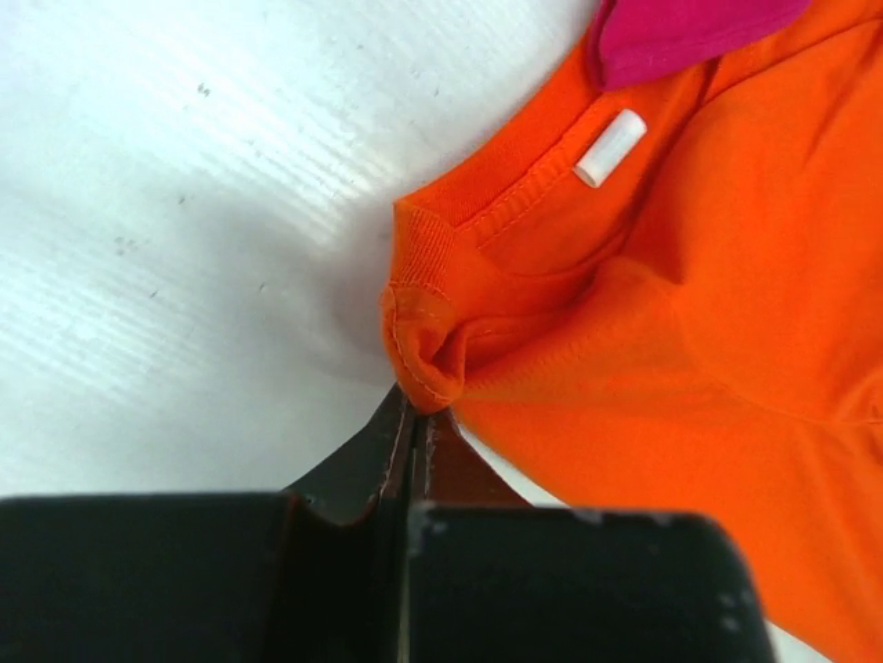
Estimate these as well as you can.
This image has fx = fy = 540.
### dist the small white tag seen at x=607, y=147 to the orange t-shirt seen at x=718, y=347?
3 inches

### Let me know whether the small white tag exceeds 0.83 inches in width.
no

